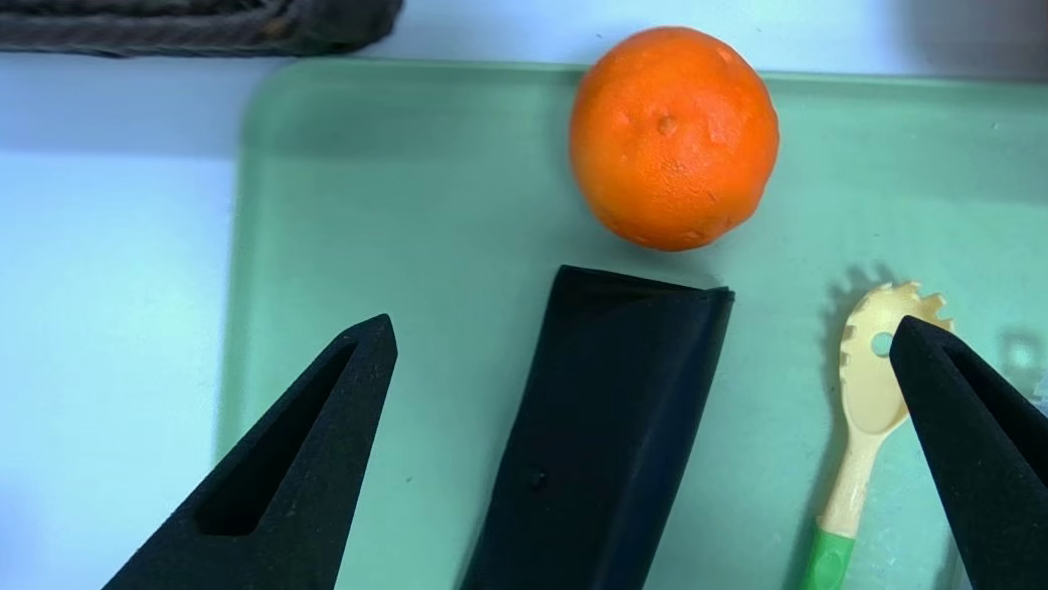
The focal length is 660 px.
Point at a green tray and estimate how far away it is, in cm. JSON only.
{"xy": [1006, 192], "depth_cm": 25.2}
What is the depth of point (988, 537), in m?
0.09
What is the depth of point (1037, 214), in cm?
25.0
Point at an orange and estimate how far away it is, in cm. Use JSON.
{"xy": [675, 132], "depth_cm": 19.7}
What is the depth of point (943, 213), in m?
0.26
